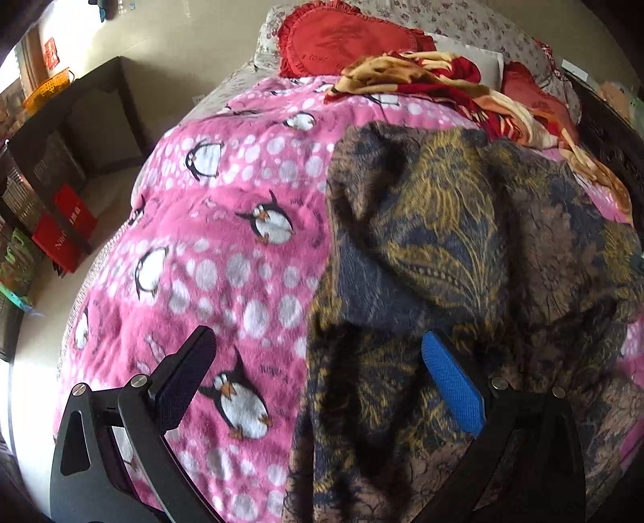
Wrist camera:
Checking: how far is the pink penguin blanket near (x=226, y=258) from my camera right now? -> 17 cm.
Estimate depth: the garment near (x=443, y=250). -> 15 cm.
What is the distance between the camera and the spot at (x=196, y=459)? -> 11 cm.
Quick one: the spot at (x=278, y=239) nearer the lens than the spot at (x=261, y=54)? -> Yes.
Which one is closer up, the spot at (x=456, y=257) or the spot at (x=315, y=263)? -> The spot at (x=456, y=257).
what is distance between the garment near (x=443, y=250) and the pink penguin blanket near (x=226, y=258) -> 15 cm.
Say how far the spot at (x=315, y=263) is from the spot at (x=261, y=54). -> 84 cm.
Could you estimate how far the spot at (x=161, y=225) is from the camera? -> 21 cm.
